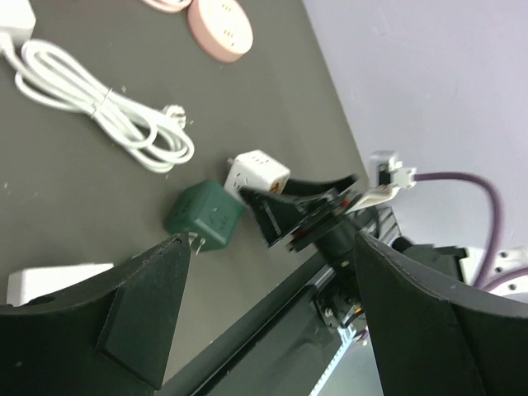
Compare the plug @ (253, 169) with the green cube: which one is closer to the camera?
the green cube
Tell me if the green cube is wider than 1 inch. Reply YES or NO.
YES
The pink round socket @ (220, 25) is how far from the camera? Use inches.
18.0 inches
